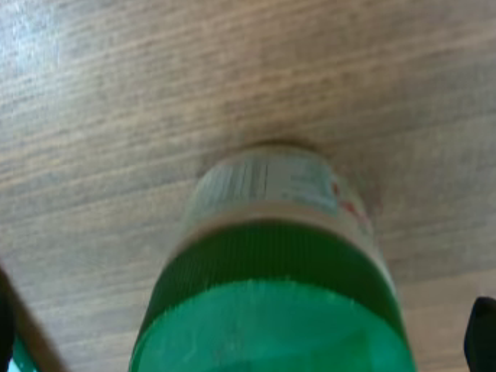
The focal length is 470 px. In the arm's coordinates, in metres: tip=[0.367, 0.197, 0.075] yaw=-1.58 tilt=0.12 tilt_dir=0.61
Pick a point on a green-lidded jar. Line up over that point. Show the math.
Green-lidded jar: pixel (271, 330)
Going straight down, the gripper lands at: (238, 318)
Gap right in the picture ≈ 0.006 m
Gap up in the picture ≈ -0.001 m
Picture right, in the arm's axes = (cos(yaw), sin(yaw)) = (cos(-1.58), sin(-1.58)) = (-0.009, -1.000)
Picture up, in the arm's axes = (-sin(yaw), cos(yaw)) = (1.000, -0.009)
Move = gap right · picture right + gap up · picture up = 0.006 · (-0.009, -1.000) + (-0.001) · (1.000, -0.009) = (-0.001, -0.006) m
Goal = tip + move = (0.367, 0.197) + (-0.001, -0.006) = (0.366, 0.191) m
Length of the move = √((-0.001)² + (-0.006)²) = 0.006 m
Lined up already (within 0.02 m)? 0.006 < 0.02, so yes
